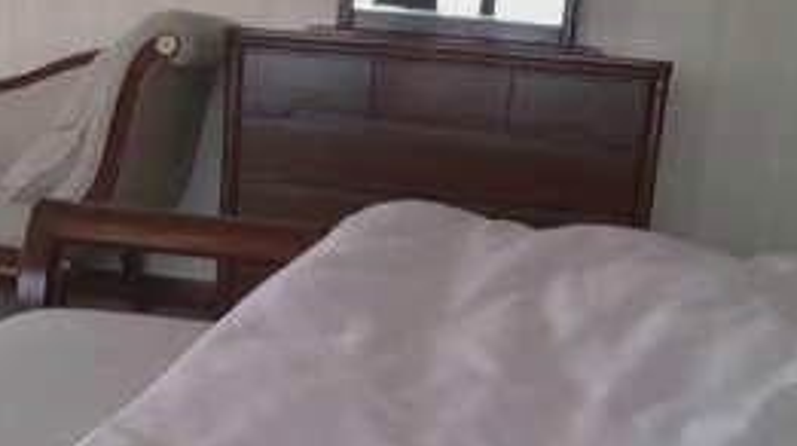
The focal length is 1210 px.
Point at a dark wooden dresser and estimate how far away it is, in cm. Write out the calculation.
Pixel: (343, 123)
Edges: (228, 125), (659, 136)
Span in pixels = sqrt((659 - 228)**2 + (136 - 125)**2) = 431 px
Actual span ~ 112.5 cm
Distance = focal length * actual span / span in pixels = 1210 * 112.5 / 431 = 315.8 cm
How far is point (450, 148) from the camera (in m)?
3.160
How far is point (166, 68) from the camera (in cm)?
300.9
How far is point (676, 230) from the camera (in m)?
3.609
